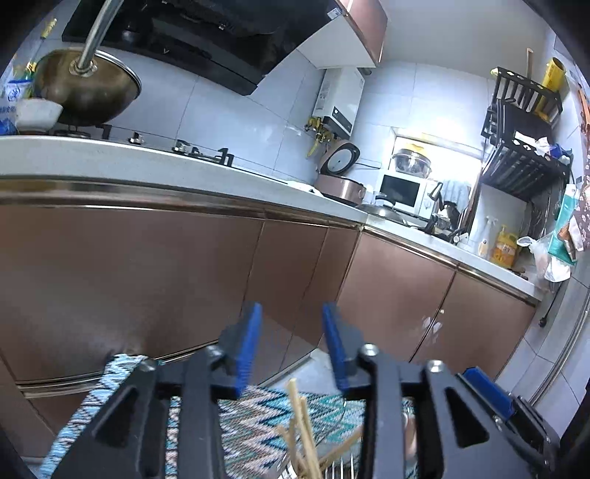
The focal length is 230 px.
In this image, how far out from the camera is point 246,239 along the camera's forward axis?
1.459 feet

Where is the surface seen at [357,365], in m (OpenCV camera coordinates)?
(0.026, 0.048, 0.081)

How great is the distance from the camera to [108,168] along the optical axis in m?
0.193

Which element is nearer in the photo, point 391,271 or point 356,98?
point 391,271

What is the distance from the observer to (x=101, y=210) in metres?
0.209

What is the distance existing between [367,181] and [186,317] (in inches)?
55.82

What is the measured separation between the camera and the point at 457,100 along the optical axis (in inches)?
39.60

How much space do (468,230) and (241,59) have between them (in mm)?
1449

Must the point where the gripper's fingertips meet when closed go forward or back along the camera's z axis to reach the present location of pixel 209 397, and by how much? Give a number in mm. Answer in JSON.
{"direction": "back", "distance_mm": 71}

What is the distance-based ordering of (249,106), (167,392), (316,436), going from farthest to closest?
(249,106) → (316,436) → (167,392)

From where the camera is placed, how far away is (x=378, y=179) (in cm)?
140.7

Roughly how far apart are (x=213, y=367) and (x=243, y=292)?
43.3 cm

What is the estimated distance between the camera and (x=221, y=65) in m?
0.632

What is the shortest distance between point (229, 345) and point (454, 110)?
1.797 metres

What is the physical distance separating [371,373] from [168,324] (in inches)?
15.55

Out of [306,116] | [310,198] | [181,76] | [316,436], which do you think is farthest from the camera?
[306,116]

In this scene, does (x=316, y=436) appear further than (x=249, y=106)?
No

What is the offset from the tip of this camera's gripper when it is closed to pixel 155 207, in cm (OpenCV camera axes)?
(-19.1, -9.2, 14.3)

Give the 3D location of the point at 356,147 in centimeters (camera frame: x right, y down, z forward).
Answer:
(42.1, -65.6, 132.9)

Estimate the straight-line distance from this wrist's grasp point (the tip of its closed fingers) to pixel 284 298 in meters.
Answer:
0.533

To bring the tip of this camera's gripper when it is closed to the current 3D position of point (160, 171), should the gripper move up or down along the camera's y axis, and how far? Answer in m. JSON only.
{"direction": "up", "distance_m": 0.137}

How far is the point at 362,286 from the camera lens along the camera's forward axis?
0.945m

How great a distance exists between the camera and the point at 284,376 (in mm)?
913

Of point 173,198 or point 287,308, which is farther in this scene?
point 287,308

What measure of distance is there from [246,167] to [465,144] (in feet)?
4.569

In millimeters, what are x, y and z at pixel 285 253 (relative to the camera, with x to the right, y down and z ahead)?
(-17, 12, 570)

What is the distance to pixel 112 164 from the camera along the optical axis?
0.644ft
